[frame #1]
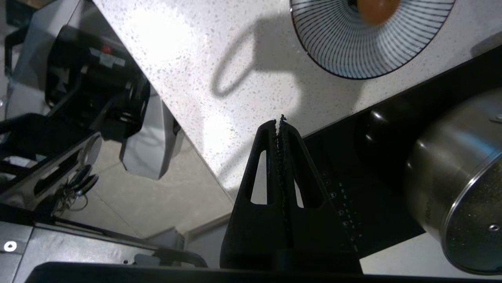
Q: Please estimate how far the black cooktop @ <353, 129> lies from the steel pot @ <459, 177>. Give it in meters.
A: 0.131
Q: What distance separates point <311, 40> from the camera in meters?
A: 0.288
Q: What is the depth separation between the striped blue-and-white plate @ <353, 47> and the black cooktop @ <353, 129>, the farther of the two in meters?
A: 0.061
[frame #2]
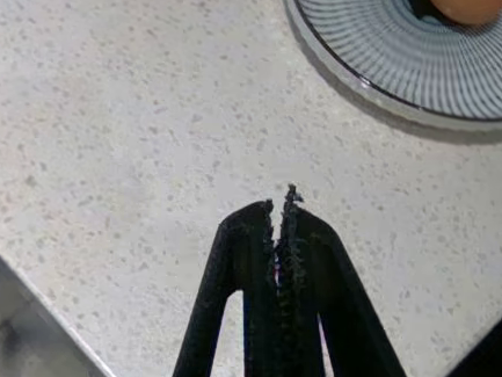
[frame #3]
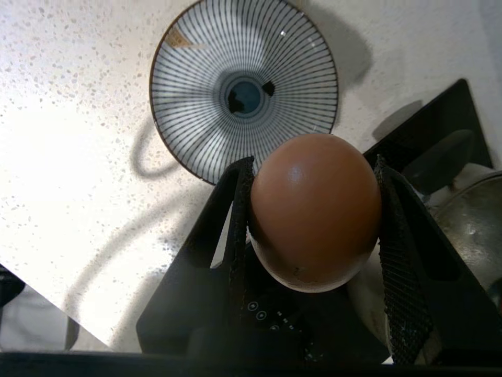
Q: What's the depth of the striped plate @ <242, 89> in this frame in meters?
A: 0.335
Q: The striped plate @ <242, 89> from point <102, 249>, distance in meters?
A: 0.211
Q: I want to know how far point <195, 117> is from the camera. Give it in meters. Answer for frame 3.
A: 0.330
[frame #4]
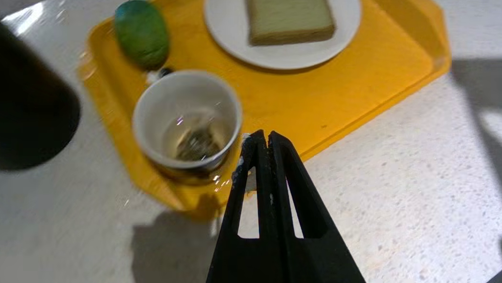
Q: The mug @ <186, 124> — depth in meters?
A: 0.352
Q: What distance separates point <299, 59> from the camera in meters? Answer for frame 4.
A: 0.411
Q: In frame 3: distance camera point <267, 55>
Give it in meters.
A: 0.333
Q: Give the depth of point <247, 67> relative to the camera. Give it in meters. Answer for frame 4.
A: 0.425
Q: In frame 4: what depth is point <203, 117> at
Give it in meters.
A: 0.352
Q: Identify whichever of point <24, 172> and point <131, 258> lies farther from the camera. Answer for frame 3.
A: point <131, 258>
